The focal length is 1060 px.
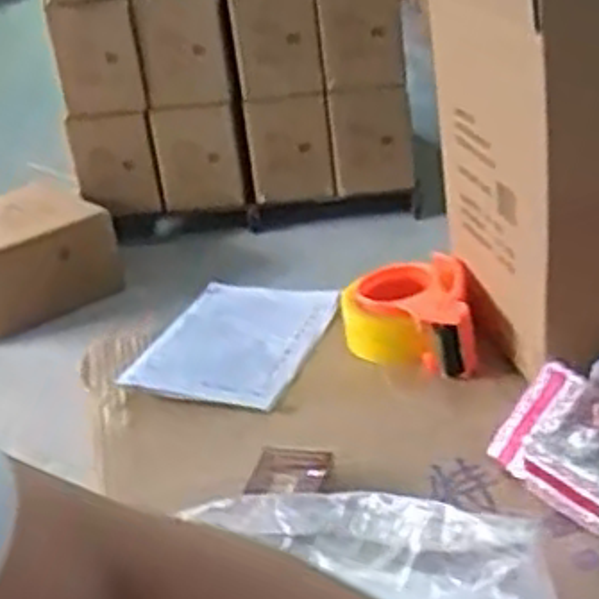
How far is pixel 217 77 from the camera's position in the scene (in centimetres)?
289.2

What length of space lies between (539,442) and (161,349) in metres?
0.389

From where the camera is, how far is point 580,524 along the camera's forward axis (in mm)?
720

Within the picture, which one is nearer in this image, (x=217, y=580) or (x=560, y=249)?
(x=217, y=580)

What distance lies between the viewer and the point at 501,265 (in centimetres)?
89.3

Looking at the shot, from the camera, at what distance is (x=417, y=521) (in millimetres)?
628

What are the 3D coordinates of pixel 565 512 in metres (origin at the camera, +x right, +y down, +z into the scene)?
(0.188, 0.150, 0.729)

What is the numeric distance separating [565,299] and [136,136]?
2.166 metres

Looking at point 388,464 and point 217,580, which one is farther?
point 388,464

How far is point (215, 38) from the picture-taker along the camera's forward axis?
9.408 feet

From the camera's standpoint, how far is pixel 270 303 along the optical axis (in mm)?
1089

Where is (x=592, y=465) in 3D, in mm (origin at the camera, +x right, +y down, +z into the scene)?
(197, 112, 695)

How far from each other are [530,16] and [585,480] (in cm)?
32.8

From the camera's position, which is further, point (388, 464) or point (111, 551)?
point (388, 464)

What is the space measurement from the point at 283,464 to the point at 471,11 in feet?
1.235

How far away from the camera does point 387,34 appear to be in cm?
281.5

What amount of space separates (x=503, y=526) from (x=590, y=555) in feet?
0.438

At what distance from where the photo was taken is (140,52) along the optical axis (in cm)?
284.0

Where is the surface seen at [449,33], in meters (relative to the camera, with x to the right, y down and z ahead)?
(0.123, -0.217, 0.858)

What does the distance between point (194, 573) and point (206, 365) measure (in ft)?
1.939

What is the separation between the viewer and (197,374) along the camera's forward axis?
3.118 ft
